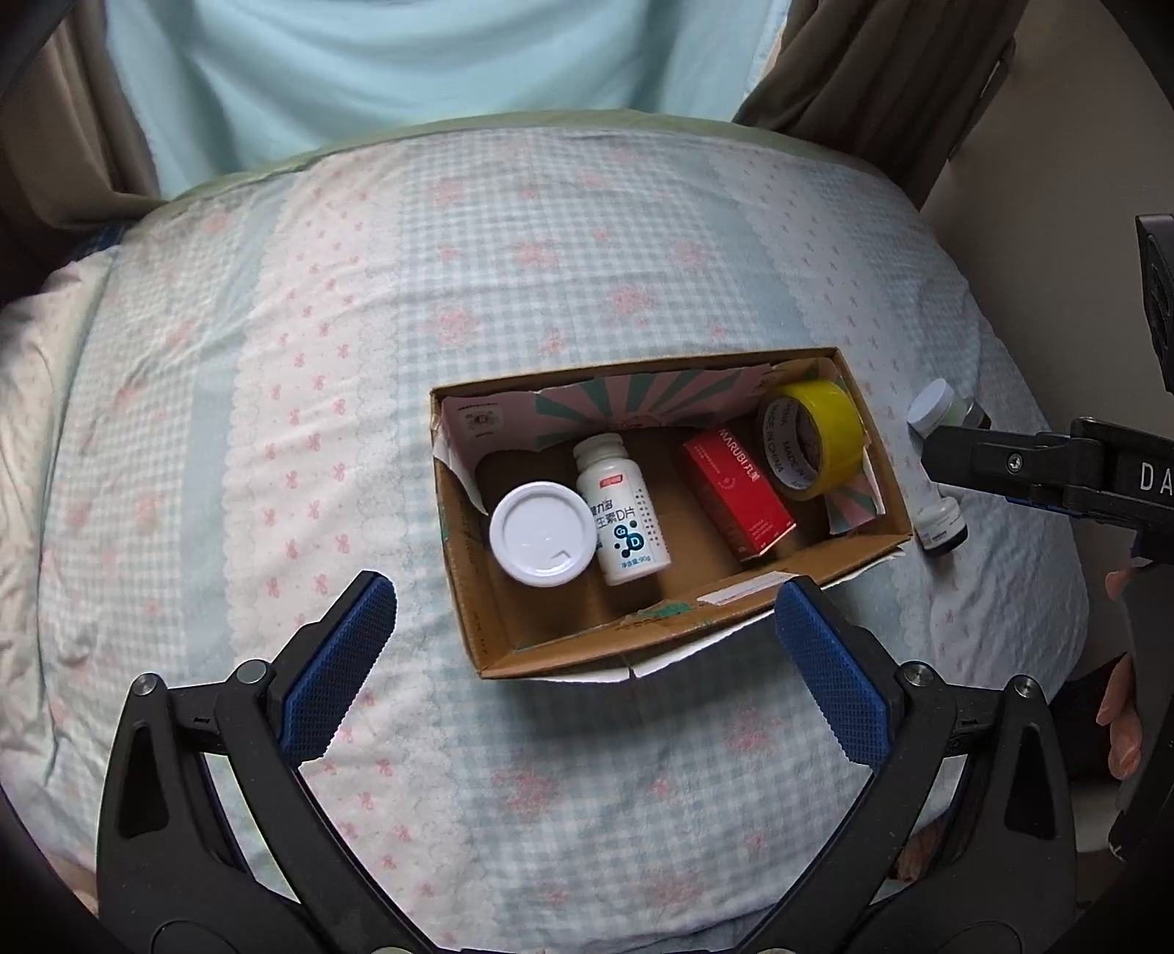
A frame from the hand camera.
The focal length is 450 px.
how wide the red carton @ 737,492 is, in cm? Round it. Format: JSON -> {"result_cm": 6}
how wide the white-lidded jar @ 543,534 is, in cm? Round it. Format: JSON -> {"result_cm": 7}
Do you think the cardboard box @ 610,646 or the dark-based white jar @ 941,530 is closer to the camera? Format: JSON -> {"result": "cardboard box"}
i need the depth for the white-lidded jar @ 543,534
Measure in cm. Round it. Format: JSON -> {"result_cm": 29}
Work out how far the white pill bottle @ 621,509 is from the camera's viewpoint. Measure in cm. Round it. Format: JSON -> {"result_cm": 31}
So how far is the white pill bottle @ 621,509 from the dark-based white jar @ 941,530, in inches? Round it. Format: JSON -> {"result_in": 13}
